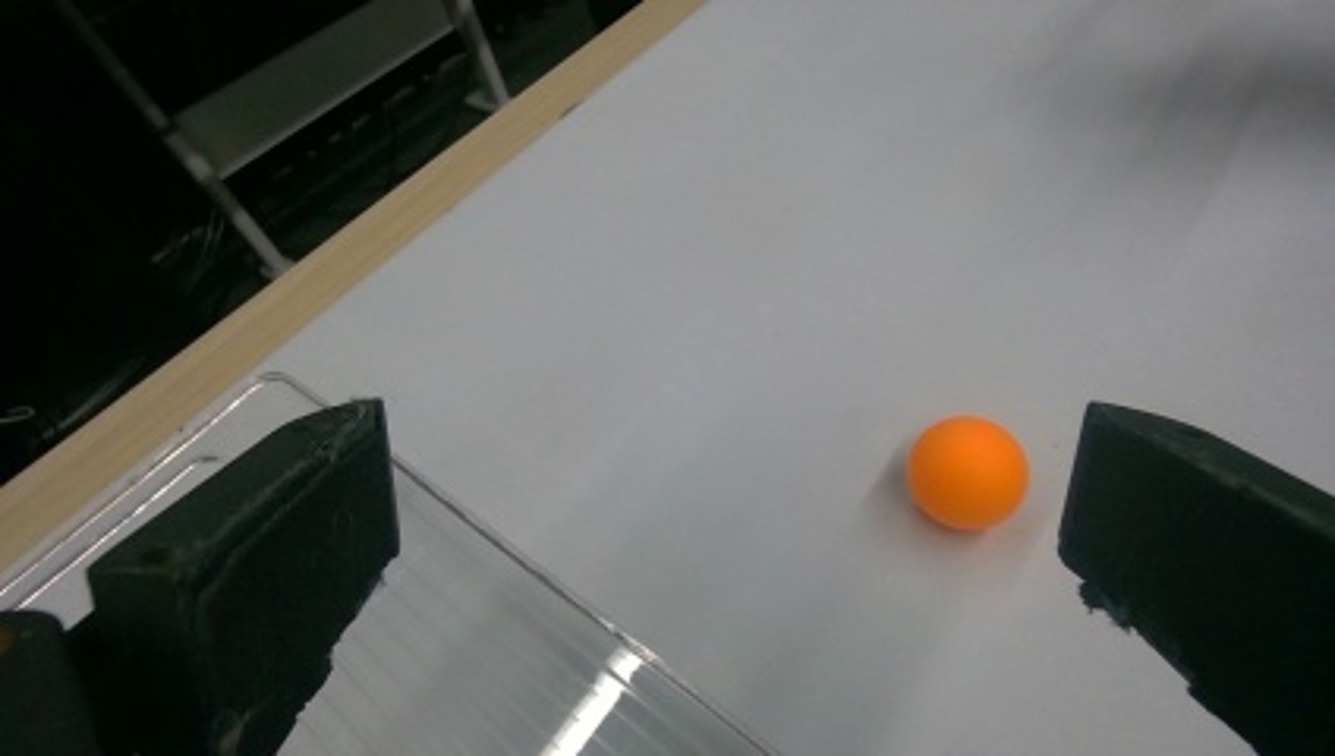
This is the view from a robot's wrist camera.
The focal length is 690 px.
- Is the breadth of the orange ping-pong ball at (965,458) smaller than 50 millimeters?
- Yes
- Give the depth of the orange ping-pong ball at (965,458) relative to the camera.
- The camera is 0.233 meters from the orange ping-pong ball at (965,458).
